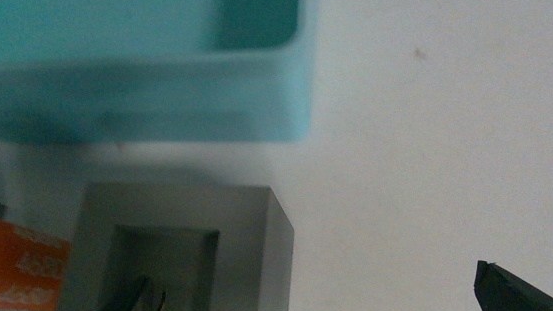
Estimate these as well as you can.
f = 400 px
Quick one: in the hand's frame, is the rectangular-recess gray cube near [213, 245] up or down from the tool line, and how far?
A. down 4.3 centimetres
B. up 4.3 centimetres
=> A
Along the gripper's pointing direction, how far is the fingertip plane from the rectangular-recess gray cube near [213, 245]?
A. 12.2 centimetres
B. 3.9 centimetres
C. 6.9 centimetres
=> C
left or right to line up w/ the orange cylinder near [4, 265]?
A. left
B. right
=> A
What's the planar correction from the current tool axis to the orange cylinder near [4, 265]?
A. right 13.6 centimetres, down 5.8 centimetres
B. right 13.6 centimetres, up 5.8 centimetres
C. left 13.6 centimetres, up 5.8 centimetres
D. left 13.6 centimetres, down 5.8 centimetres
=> D
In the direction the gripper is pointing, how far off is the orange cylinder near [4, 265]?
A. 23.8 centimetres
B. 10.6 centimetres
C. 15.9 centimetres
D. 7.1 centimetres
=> D
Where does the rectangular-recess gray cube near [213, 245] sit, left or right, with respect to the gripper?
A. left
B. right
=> A
